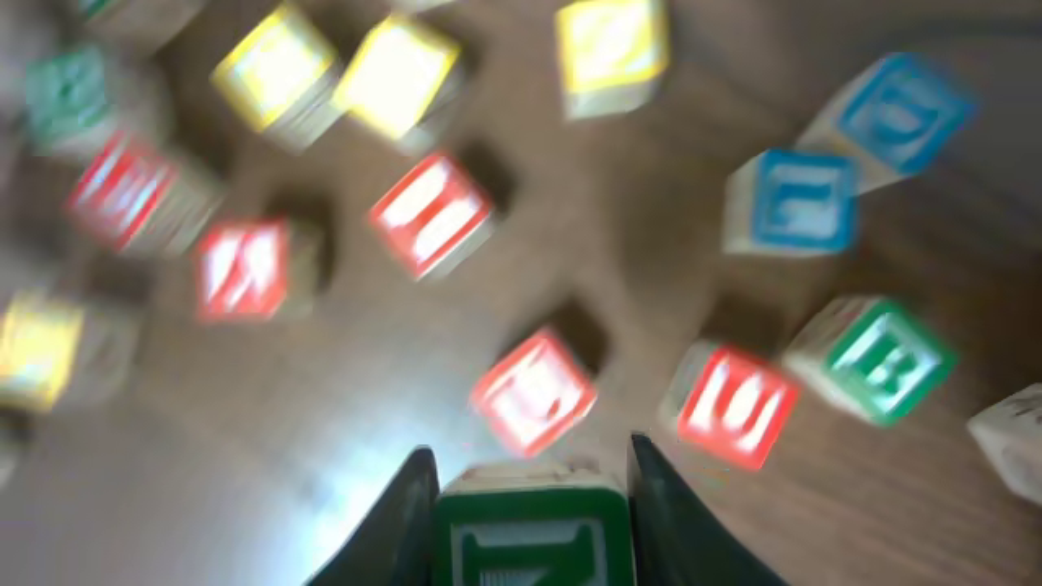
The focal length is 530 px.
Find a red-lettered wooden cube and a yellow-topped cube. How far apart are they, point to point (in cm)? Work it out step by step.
Red-lettered wooden cube: pixel (533, 397), depth ≈ 17.5 cm
Yellow-topped cube: pixel (612, 43), depth ≈ 17.4 cm
Offset in the image plane ≈ 12.0 cm
Depth offset = 17.5 − 17.4 = 0.1 cm
Distance = √(offset in the image plane² + depth offset²) = √(12.0² + 0.1²) = 12.0 cm
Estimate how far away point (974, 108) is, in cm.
19.1
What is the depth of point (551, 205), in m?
0.205
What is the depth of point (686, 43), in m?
0.201
